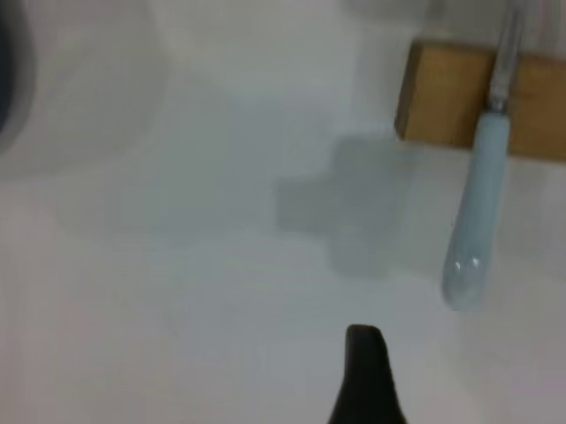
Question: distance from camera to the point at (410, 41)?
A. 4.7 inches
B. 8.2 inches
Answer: B

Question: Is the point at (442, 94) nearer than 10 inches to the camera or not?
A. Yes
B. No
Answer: A

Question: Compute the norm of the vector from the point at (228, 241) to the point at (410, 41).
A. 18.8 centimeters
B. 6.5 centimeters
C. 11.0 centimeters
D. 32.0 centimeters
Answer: C

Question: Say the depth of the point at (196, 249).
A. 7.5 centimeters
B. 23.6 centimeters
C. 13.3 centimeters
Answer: B

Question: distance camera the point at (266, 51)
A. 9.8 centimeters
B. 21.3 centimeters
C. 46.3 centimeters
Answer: B

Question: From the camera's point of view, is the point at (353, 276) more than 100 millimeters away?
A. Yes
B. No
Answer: A

